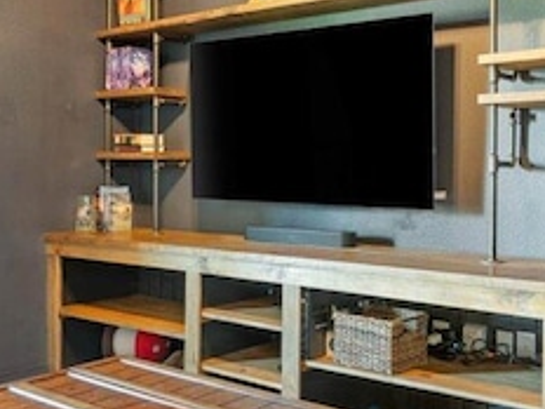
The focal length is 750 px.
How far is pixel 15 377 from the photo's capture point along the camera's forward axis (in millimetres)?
3613

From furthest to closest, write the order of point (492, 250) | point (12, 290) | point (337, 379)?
1. point (12, 290)
2. point (337, 379)
3. point (492, 250)

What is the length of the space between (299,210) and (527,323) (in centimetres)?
112

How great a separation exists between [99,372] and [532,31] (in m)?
1.84

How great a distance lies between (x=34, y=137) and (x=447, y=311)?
205 cm

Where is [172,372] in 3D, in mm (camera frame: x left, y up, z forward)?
(291, -498, 2321)

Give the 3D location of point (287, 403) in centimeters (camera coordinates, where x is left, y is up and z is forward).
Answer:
(-5, -52, 204)

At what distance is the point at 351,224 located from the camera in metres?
3.12

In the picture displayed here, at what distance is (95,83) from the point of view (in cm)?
384

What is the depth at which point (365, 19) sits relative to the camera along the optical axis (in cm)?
302

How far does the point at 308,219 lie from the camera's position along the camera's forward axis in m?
3.30

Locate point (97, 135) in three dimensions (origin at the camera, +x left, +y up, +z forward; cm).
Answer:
(87, 36, 387)

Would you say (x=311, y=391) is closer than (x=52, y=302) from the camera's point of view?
Yes

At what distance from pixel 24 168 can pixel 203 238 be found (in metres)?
0.91

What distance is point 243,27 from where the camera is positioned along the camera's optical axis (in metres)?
3.41

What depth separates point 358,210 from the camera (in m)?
3.10

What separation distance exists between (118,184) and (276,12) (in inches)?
53.8

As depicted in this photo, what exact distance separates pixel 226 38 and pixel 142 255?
0.99 meters

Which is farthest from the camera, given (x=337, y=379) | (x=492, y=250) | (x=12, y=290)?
(x=12, y=290)

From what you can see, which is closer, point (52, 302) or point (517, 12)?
point (517, 12)

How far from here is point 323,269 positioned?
2593mm

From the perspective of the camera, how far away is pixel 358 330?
2.57 metres

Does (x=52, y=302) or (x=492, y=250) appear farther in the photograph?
(x=52, y=302)
